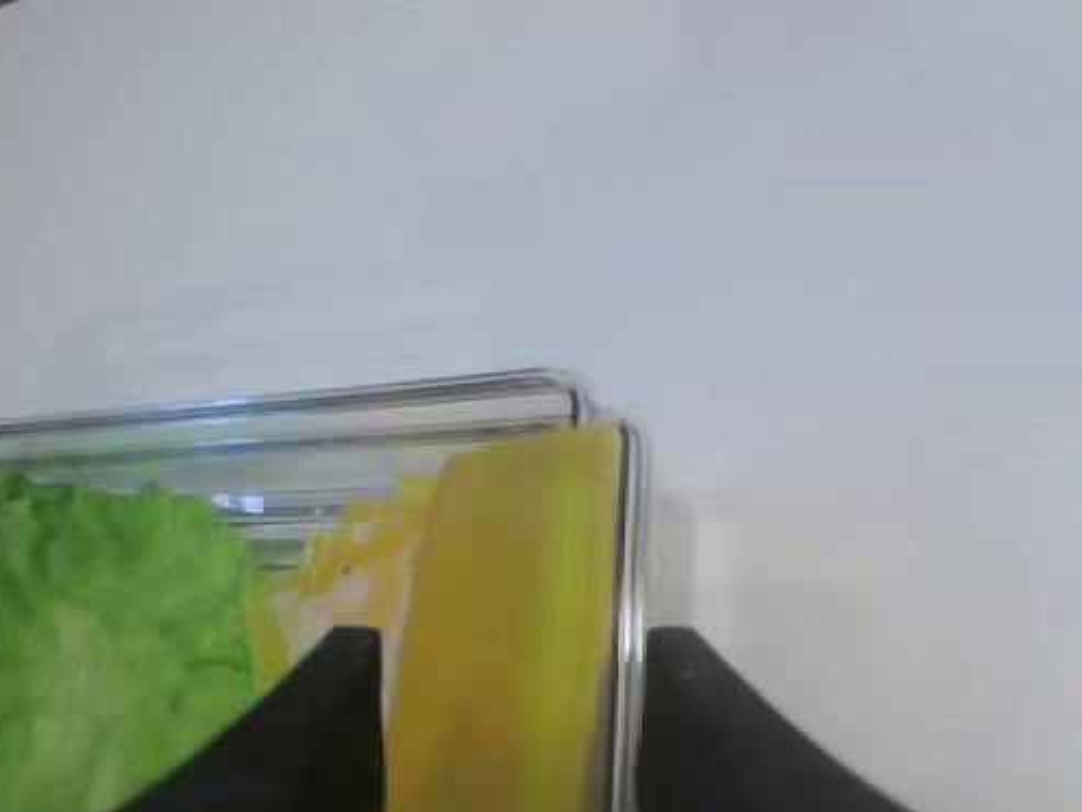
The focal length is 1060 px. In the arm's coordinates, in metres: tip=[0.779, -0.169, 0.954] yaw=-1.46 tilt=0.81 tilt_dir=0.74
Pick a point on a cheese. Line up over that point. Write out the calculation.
Cheese: pixel (501, 717)
Spot straight below the gripper: (803, 733)
Gap right in the picture ≈ -0.028 m
Gap up in the picture ≈ 0.001 m
Picture right, in the arm's axes = (cos(yaw), sin(yaw)) = (cos(-1.46), sin(-1.46)) = (0.111, -0.994)
Picture up, in the arm's axes = (-sin(yaw), cos(yaw)) = (0.994, 0.111)
Move = gap right × picture right + gap up × picture up = -0.028 × (0.111, -0.994) + 0.001 × (0.994, 0.111) = (-0.002, 0.028) m
Target = tip + move = (0.779, -0.169) + (-0.002, 0.028) = (0.777, -0.141) m
Length of the move = √((-0.002)² + 0.028²) = 0.028 m
Already lined up (within 0.02 m)? 0.028 ≥ 0.02, so no
